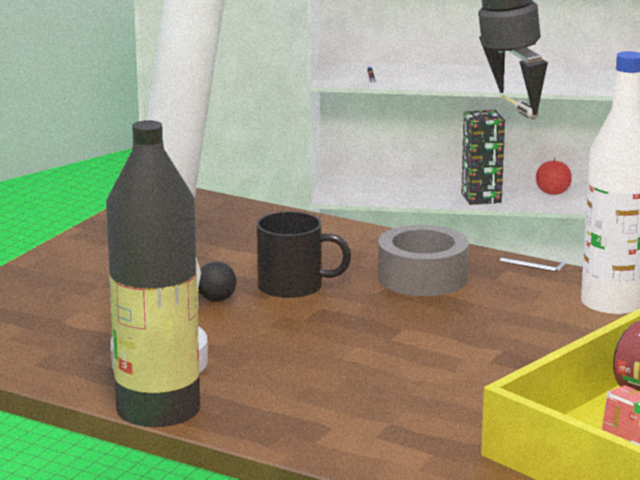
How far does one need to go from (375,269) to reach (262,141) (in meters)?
1.509

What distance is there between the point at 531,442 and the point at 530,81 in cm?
39.5

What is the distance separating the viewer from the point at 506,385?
1773 mm

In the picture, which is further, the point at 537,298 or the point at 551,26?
the point at 551,26

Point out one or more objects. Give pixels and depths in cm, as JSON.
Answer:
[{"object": "ball", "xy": [217, 281], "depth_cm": 210.5}]

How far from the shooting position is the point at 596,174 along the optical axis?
2056 millimetres

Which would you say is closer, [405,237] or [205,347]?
[205,347]

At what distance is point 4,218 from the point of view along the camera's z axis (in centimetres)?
451.1

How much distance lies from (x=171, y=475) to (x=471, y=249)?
1.223 meters

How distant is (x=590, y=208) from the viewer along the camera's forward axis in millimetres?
2079

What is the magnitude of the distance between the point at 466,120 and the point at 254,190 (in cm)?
48.0

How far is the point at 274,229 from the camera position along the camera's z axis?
2184 millimetres

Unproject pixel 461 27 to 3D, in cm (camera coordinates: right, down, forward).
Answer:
(30.3, -45.4, 386.3)

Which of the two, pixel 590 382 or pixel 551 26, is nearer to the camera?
pixel 590 382

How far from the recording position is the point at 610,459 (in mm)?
1672

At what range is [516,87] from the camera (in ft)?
12.299

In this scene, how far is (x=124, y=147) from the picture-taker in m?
4.979

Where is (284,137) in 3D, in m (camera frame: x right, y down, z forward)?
(-0.074, -0.212, 3.743)
